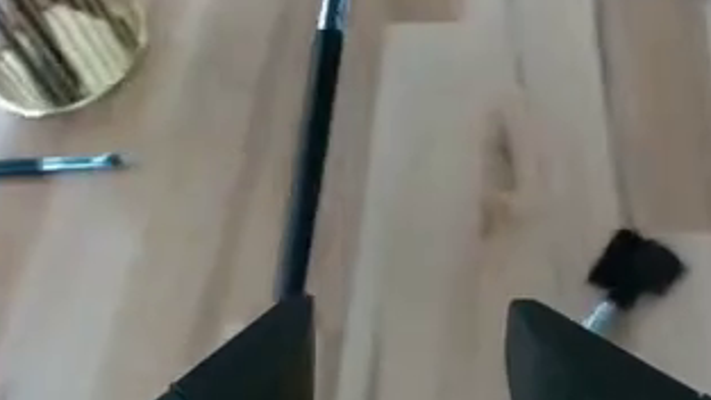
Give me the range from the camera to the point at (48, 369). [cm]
The point at (48, 369) sits about 26.6 cm away.
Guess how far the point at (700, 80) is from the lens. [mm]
I'd estimate 287 mm.
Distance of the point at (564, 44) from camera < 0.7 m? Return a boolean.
true
